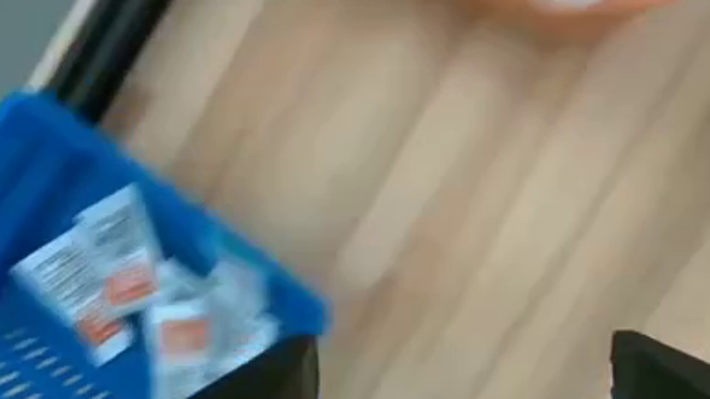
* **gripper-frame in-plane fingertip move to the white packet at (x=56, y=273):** 17.8 cm left and 4.5 cm down
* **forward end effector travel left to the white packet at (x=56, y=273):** 16.1 cm
